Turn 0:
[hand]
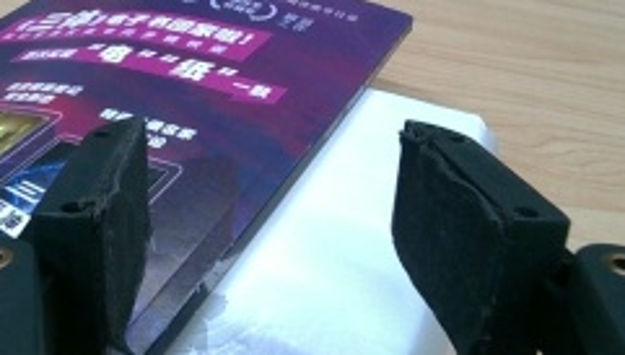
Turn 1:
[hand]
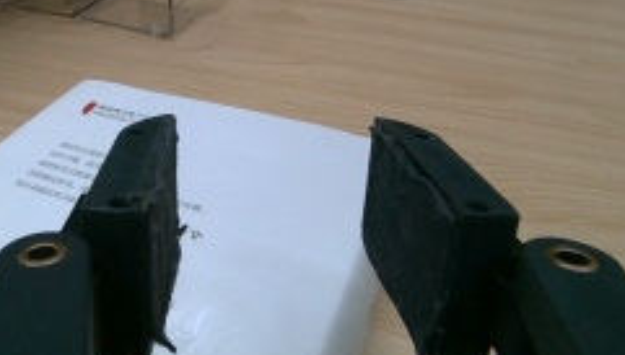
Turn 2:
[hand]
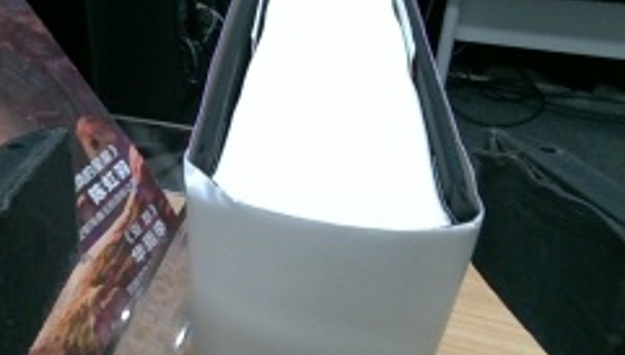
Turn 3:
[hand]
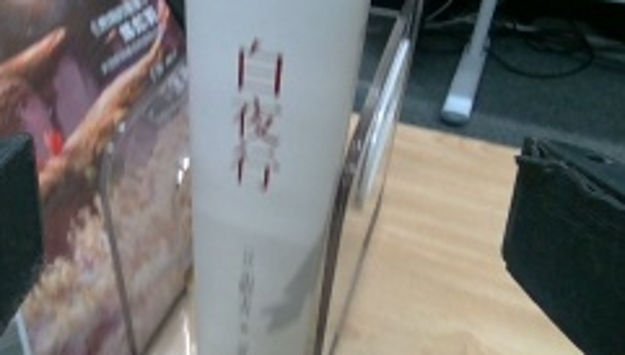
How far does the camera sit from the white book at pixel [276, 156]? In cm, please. The white book at pixel [276, 156] sits about 13.5 cm away.
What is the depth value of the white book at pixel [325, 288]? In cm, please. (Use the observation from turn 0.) Roughly 14.1 cm from the viewpoint.
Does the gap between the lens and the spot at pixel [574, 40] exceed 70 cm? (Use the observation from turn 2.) Yes
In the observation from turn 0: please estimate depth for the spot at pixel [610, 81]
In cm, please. 28.4 cm.
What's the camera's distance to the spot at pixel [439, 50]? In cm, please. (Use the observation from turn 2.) Maybe 165.5 cm.
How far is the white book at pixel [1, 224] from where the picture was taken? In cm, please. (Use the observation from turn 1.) Around 17.5 cm.
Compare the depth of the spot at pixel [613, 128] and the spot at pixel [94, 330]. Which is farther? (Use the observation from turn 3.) The spot at pixel [613, 128] is more distant.
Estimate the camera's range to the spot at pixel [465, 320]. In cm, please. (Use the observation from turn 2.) Approximately 34.0 cm.
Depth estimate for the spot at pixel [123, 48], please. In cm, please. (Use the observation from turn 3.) Somewhere near 25.4 cm.
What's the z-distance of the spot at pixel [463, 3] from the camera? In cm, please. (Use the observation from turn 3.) It's about 184.7 cm away.
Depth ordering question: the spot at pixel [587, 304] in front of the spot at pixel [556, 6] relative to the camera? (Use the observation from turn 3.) Yes
